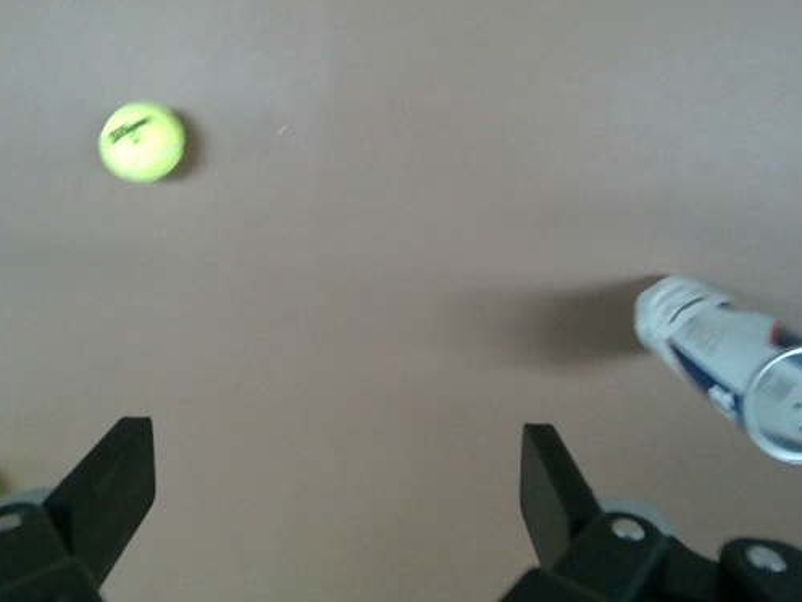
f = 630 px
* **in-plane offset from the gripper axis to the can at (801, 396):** right 29.4 centimeters, down 7.7 centimeters
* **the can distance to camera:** 41.5 centimeters
